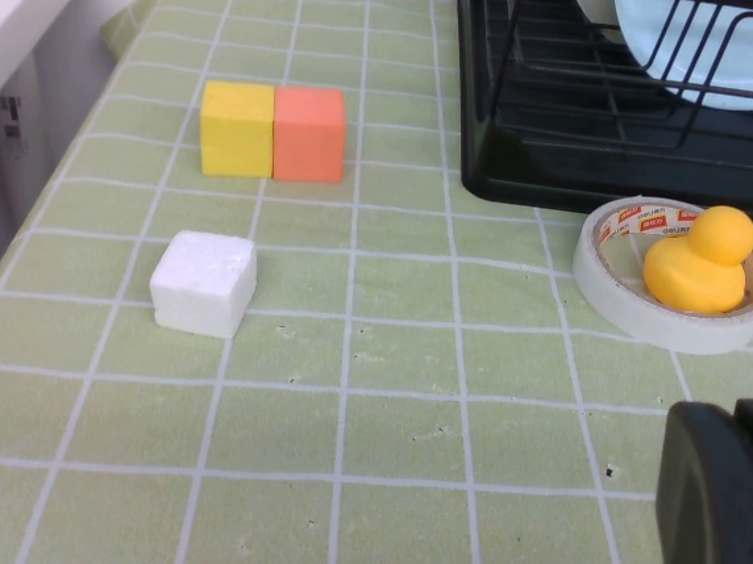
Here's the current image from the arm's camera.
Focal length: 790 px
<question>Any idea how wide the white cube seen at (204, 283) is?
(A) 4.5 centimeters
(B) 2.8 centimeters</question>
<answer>A</answer>
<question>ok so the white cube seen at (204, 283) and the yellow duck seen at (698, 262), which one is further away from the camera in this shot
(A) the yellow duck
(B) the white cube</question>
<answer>A</answer>
